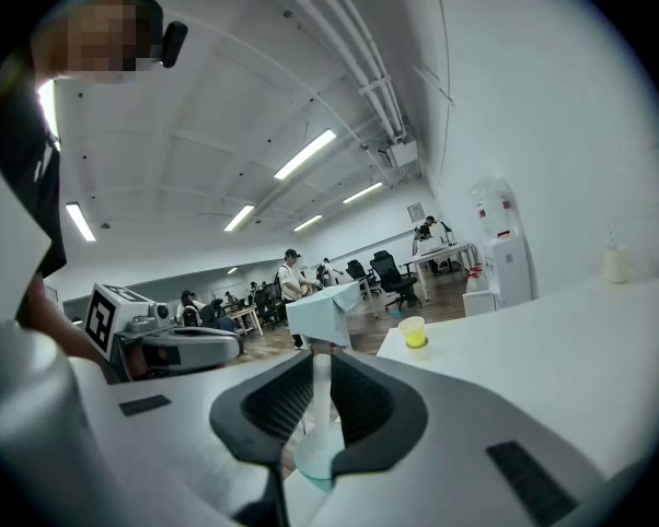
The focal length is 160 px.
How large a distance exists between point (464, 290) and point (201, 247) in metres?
5.905

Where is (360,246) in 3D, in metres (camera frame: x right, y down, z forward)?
(1.045, -0.568, 5.454)

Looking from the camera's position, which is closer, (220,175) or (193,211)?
(220,175)

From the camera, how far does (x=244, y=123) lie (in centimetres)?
192.3

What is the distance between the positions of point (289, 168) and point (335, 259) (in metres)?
3.658

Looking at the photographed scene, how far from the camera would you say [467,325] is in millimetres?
384

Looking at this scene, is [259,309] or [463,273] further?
[259,309]

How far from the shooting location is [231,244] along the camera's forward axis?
444.1cm

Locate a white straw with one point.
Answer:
[320, 398]

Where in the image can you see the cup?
[309,463]

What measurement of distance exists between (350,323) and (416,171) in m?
4.773

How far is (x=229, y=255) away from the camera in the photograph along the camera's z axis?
4.320 m

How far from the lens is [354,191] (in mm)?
4845

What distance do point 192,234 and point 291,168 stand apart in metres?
3.368

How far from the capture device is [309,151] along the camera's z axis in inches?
83.30

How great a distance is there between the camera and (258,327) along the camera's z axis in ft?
12.596

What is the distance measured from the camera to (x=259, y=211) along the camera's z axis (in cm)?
422.5

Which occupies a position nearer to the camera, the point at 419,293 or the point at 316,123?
the point at 316,123

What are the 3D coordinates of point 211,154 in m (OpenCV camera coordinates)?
(-2.047, -1.917, 2.205)
